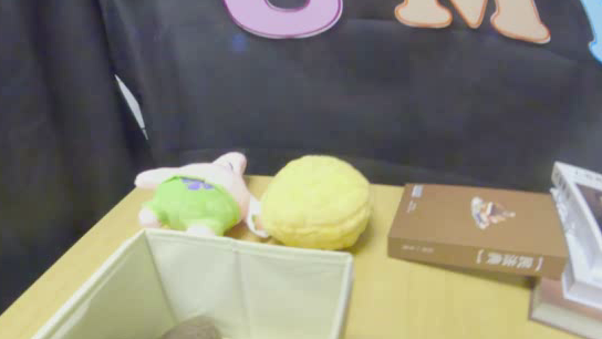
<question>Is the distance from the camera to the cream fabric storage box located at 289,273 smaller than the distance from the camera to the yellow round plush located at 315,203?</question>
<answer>Yes</answer>
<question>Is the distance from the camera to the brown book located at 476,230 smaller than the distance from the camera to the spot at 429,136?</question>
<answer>Yes</answer>
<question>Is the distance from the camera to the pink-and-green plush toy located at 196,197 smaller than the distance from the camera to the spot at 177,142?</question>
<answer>Yes</answer>
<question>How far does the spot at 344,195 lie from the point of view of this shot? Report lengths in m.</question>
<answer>Roughly 0.519 metres</answer>
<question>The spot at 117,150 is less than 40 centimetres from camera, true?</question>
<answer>No</answer>
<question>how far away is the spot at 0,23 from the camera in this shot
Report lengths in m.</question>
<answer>Roughly 0.523 metres</answer>
